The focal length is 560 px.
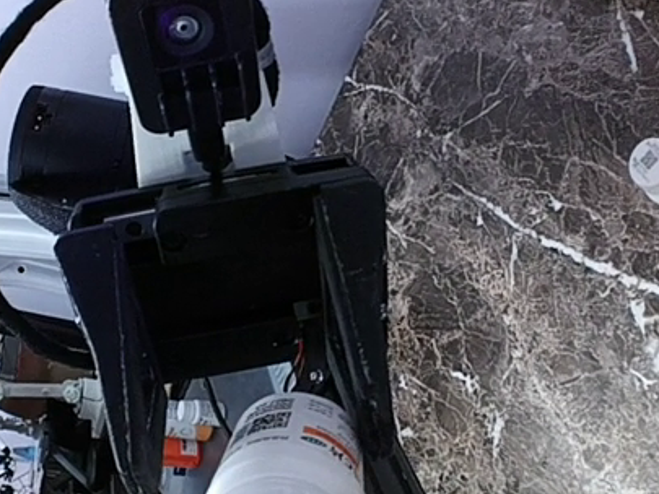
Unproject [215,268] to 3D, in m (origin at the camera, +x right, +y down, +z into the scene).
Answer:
(-0.037, 0.007, 0.179)

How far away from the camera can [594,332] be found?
302 millimetres

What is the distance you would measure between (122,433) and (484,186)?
343mm

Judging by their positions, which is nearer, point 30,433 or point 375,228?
point 375,228

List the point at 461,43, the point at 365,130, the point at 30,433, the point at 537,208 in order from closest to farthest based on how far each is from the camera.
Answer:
1. the point at 537,208
2. the point at 461,43
3. the point at 365,130
4. the point at 30,433

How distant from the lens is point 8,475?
3.11m

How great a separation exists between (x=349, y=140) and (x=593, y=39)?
1.020ft

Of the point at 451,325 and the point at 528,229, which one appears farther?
the point at 451,325

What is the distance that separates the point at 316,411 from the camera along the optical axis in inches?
4.81

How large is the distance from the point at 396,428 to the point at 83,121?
0.33 metres

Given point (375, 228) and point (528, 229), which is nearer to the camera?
point (375, 228)

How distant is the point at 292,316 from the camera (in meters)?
0.19

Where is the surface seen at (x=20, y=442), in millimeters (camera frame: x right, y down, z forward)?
(-2031, 1320, 3154)

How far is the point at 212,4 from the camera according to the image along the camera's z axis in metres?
0.12

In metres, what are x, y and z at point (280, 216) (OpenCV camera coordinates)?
(-0.015, -0.009, 0.171)

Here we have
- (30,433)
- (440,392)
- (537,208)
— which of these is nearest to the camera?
(537,208)

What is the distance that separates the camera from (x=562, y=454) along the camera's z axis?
0.976 feet

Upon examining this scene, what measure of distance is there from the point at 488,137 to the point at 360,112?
0.683ft

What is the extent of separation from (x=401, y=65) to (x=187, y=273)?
430 millimetres

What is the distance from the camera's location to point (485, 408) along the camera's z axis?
1.181 feet

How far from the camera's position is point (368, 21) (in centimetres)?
66.0

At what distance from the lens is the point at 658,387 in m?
0.26

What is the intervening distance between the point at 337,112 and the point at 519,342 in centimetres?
38.1
